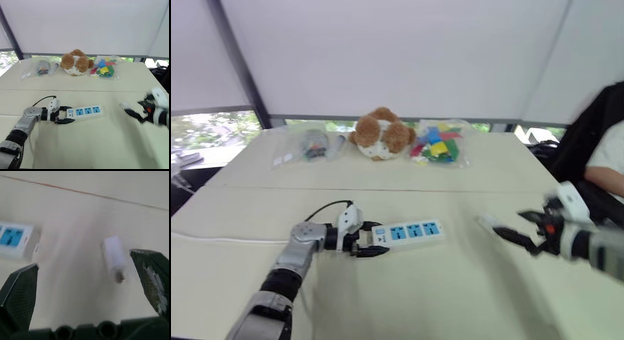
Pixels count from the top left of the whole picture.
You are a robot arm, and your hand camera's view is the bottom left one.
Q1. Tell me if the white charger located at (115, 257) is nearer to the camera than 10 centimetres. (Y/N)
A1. N

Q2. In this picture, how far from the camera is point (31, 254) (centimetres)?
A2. In this image, the depth of point (31, 254) is roughly 19.8 centimetres.

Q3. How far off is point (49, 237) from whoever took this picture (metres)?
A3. The depth of point (49, 237) is 0.214 metres.

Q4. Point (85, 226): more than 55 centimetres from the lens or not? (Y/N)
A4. N

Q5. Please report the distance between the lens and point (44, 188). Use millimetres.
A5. The depth of point (44, 188) is 266 millimetres.

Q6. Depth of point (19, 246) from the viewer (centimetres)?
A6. The camera is separated from point (19, 246) by 18.5 centimetres.

